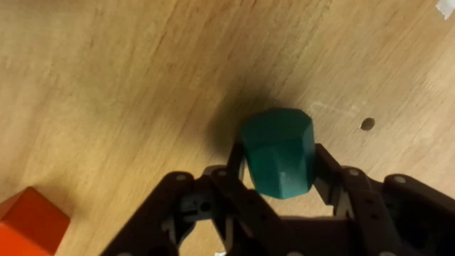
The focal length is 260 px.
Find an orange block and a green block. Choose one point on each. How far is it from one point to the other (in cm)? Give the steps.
Orange block: pixel (35, 220), depth: about 14.1 cm
Green block: pixel (281, 153), depth: about 13.3 cm
Difference across the image: about 13.6 cm
Depth difference = 14.1 - 13.3 = 0.8 cm
Straight-line distance = sqrt(difference across the image^2 + depth difference^2) = sqrt(13.6^2 + 0.8^2) = 13.6 cm
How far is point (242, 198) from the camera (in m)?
0.10
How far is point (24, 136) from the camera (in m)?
0.14
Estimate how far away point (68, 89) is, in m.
0.13
